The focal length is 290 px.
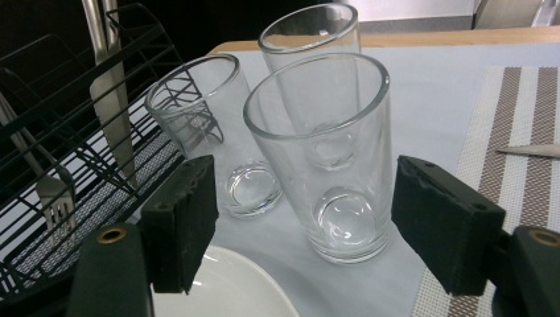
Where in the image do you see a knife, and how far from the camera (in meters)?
[527,151], 0.189 meters

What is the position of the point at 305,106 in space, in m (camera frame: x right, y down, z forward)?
(0.015, -0.030, 0.166)

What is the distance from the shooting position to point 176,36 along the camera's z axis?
123.0cm

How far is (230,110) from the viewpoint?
0.163 metres

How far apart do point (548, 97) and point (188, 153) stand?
0.266m

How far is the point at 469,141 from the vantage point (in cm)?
21.0

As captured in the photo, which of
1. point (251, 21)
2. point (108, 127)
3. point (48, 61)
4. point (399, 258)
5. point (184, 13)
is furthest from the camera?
point (251, 21)

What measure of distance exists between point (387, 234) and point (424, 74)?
18.8 cm

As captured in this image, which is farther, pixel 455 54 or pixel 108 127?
pixel 455 54

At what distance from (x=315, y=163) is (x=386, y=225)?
0.077 meters

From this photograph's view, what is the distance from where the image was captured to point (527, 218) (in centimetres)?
16.2

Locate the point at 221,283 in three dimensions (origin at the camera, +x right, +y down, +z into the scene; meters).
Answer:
(-0.037, 0.080, 0.183)

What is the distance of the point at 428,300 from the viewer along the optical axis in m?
0.150

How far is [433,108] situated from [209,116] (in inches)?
7.58

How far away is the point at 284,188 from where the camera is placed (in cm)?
14.0

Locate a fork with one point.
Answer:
(50,192)

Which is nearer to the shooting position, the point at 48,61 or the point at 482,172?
the point at 482,172

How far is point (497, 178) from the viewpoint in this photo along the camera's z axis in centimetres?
18.3

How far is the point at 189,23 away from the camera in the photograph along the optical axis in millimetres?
1265
